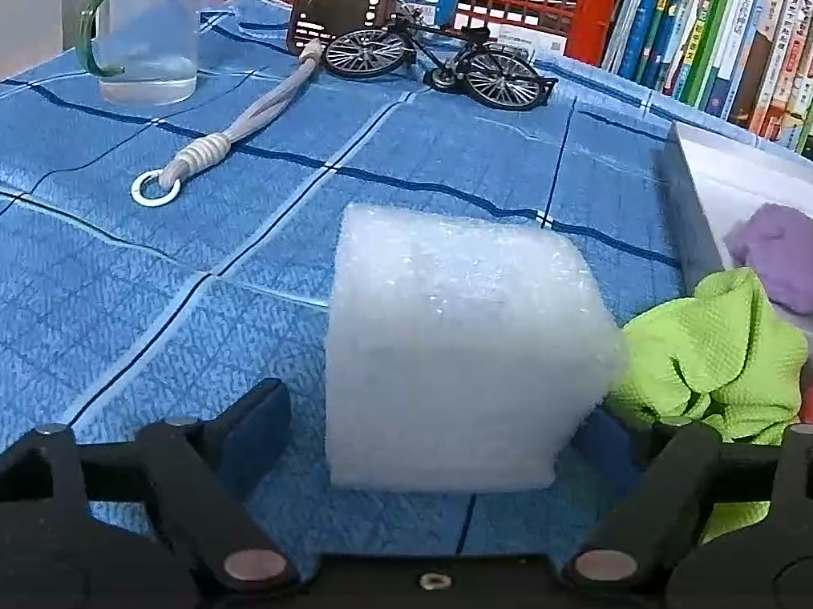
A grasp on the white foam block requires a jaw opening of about 0.06 m.
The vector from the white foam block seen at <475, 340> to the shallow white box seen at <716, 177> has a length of 0.32 m.
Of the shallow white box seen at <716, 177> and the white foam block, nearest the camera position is the white foam block.
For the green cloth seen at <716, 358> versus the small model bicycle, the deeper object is the small model bicycle.
